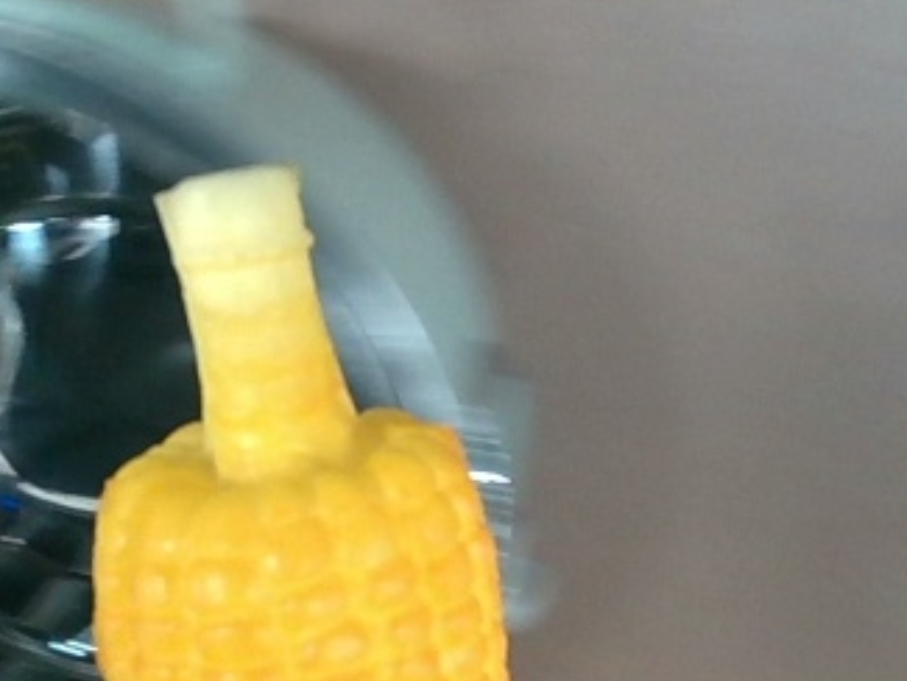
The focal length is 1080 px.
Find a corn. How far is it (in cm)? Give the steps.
Location: (294, 559)
Edge pixels: (96, 620), (500, 620)
Apparent size = 500 - 96 = 404 px
Physical size: about 4.5 cm
Depth = focal length * physical size / apparent size = 1080 * 4.5 / 404 = 12.0 cm
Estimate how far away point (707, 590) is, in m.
0.395
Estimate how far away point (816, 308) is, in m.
0.355
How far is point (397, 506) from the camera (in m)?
0.116
